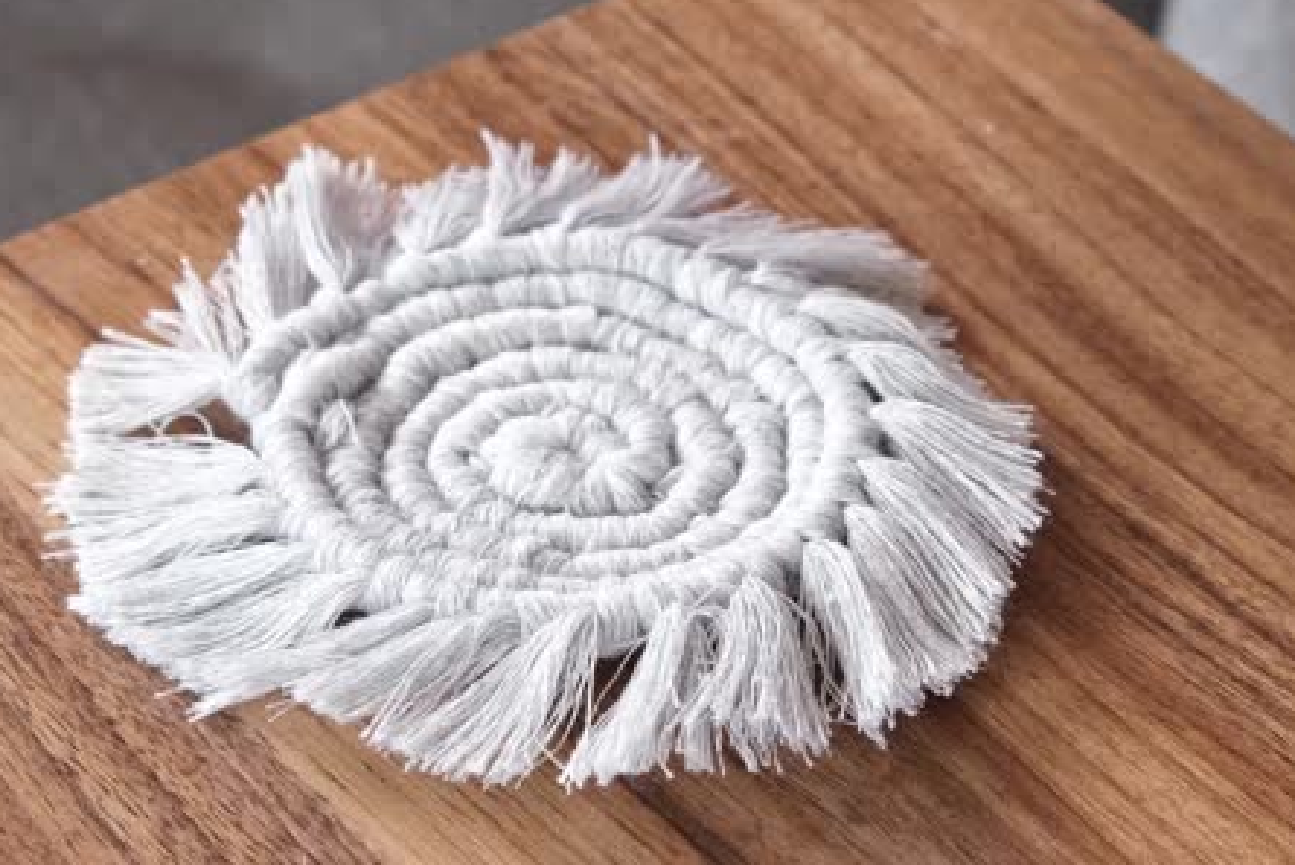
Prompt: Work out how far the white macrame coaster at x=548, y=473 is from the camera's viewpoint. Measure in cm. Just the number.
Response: 60.1

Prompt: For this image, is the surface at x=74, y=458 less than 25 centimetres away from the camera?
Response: No

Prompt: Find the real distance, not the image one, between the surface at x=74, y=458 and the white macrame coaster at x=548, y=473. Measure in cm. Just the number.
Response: 7.1

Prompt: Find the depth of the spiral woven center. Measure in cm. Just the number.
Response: 60.9

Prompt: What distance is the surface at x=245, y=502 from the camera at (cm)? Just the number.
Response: 59.2

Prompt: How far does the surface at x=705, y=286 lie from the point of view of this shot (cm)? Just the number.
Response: 63.0

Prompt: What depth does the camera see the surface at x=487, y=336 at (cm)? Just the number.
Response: 62.6

